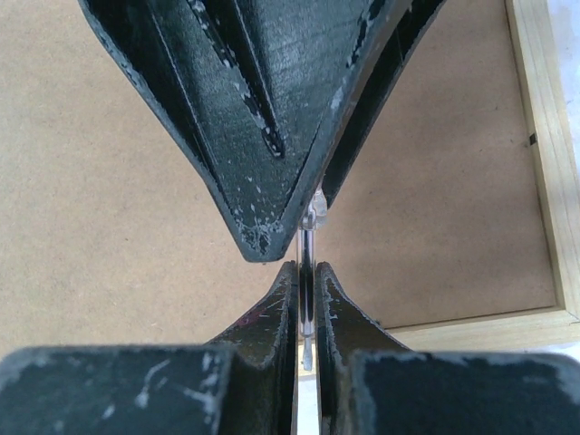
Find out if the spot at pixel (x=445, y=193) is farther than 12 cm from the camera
yes
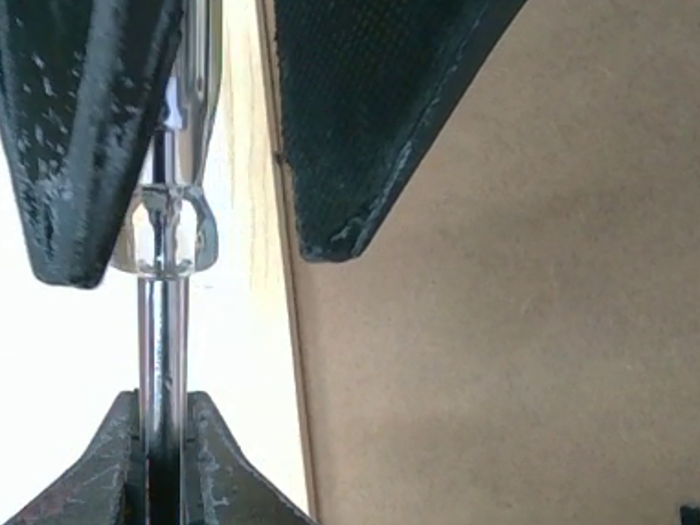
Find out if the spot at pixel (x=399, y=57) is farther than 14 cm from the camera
no
